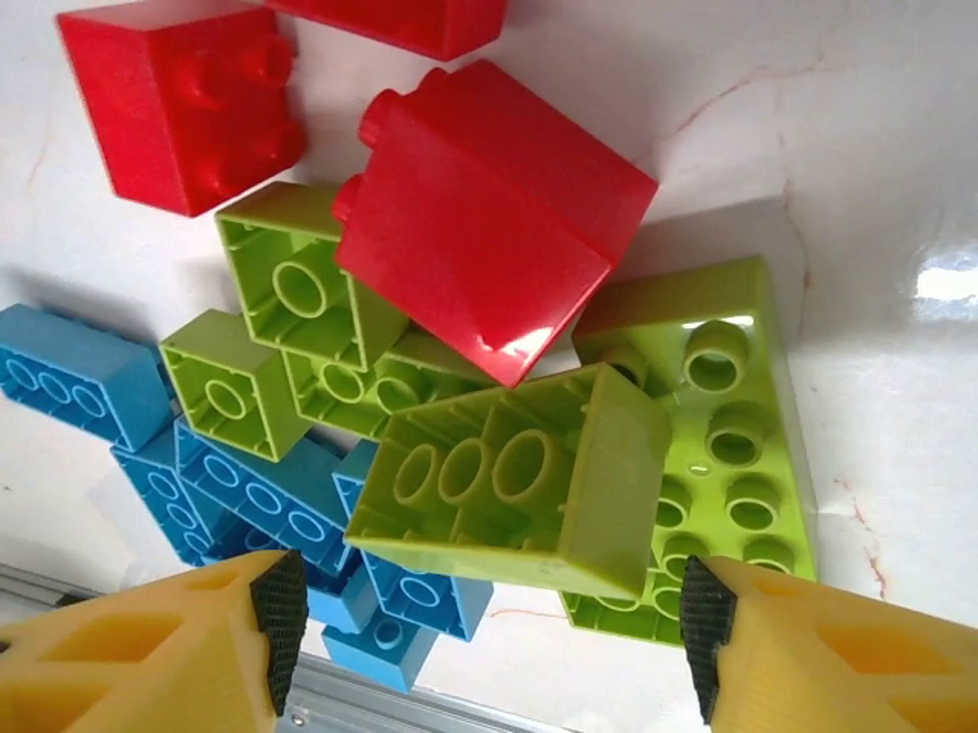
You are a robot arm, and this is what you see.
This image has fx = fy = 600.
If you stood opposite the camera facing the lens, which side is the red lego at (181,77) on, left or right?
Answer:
right
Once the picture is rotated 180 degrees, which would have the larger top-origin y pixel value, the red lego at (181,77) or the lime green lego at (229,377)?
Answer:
the red lego
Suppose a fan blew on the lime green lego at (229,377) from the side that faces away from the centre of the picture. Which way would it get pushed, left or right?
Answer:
right
